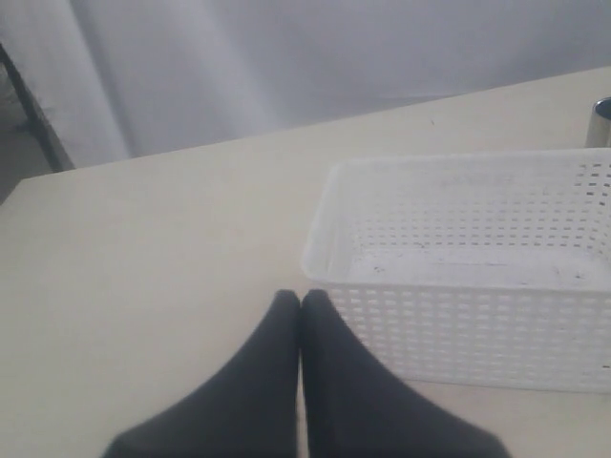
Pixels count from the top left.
I want to know how far pixel (194,62) is from the camera.
a. 41.0 cm
b. 86.5 cm
c. 59.6 cm
b
Which one's nearer, pixel (155,194) or pixel (96,379)?
a. pixel (155,194)
b. pixel (96,379)
b
Give an estimate of the distance between pixel (305,262) and pixel (194,62).
a. 68.1 cm
b. 32.4 cm
a
Farther one, pixel (347,212) or pixel (325,125)?
a. pixel (325,125)
b. pixel (347,212)
a
How far does the camera sit from pixel (510,312)?
a. 6.5 cm
b. 26.0 cm
c. 13.0 cm
d. 52.0 cm
b
Tell me the distance from the viewpoint to pixel (305,262).
a. 97.9 cm
b. 53.1 cm
c. 180.6 cm
d. 28.8 cm
d
